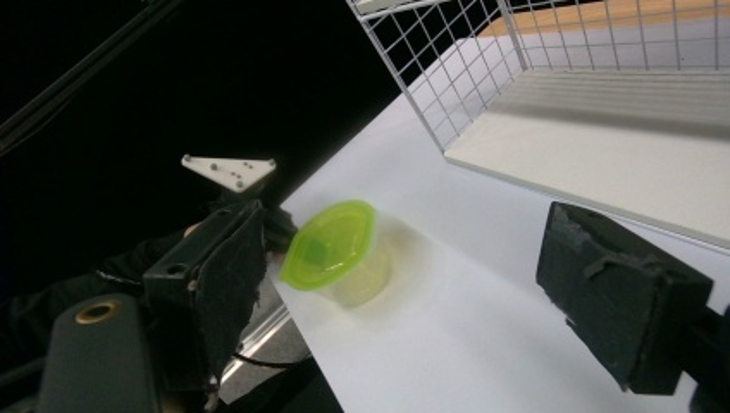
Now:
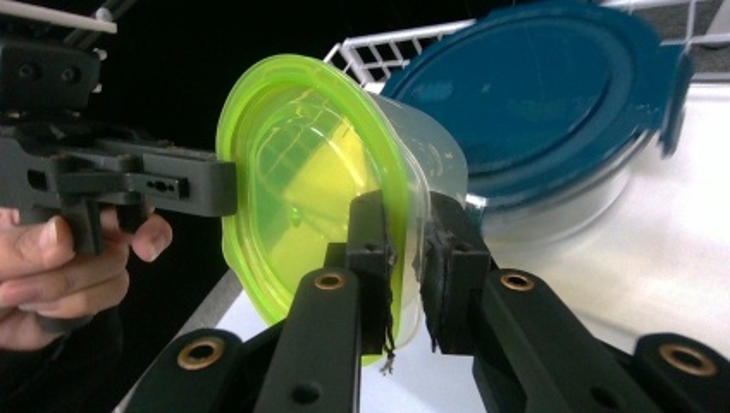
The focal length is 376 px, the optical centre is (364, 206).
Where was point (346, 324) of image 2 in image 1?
on the gripper
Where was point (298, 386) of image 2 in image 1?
on the gripper
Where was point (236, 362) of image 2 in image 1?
on the gripper
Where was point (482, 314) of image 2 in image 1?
on the gripper
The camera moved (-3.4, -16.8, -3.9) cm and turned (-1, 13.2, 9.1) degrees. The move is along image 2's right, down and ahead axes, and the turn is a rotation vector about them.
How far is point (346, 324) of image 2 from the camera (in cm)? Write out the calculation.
Match in image 1: it moves with the camera, so can't triangulate
Estimated depth ≈ 6.0 cm
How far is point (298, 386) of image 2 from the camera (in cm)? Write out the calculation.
Match in image 1: it moves with the camera, so can't triangulate
Estimated depth ≈ 4.8 cm
